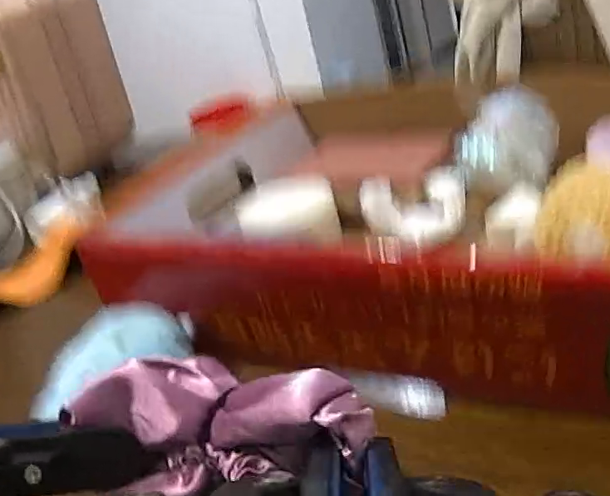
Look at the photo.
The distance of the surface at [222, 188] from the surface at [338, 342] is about 18.9 cm.
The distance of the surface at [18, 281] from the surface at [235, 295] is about 27.5 cm.
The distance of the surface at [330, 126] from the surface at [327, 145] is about 2.1 cm.
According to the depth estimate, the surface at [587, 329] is 18.6 cm from the camera.
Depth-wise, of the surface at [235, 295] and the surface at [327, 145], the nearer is the surface at [235, 295].
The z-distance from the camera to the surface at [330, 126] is 46.6 cm.
